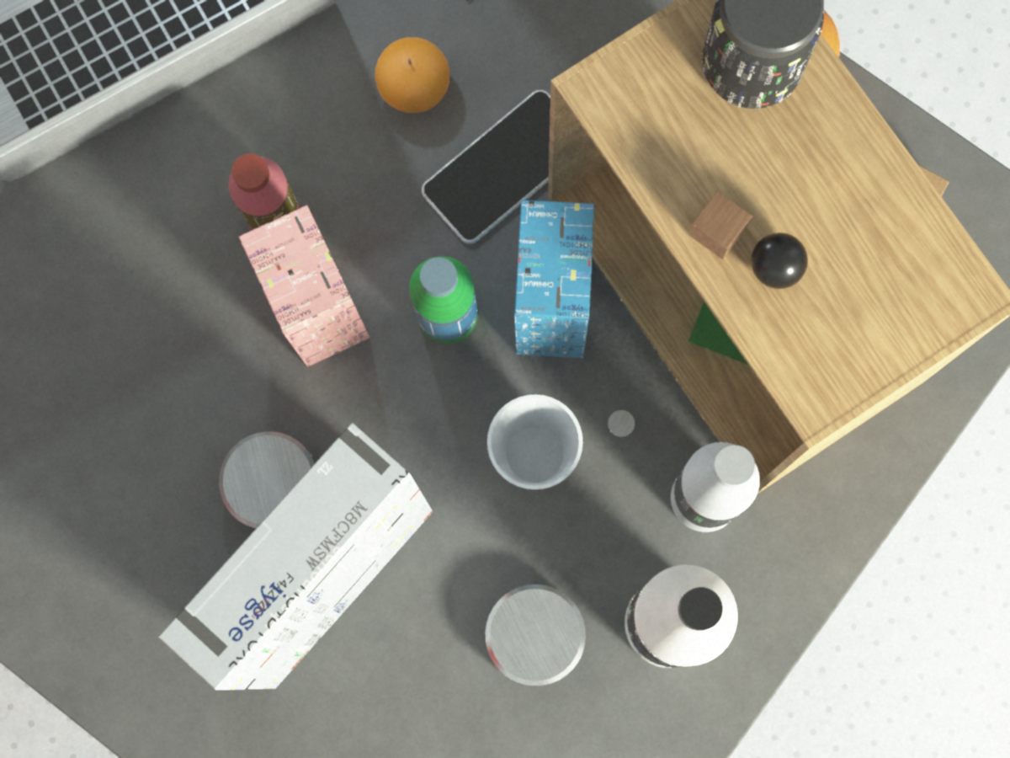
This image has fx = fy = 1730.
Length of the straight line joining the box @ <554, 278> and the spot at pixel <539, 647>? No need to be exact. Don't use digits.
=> Thirty-two centimetres
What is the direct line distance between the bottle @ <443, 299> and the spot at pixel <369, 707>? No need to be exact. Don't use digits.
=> Thirty-six centimetres
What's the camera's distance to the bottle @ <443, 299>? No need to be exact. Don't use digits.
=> One hundred forty-two centimetres
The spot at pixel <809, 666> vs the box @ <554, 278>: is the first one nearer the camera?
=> No
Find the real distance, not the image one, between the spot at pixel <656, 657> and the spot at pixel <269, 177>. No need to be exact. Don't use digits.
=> Fifty-one centimetres
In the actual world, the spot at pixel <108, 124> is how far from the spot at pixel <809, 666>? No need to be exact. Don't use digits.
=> One hundred twenty-one centimetres
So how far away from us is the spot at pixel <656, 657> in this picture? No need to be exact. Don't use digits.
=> One hundred thirty-five centimetres
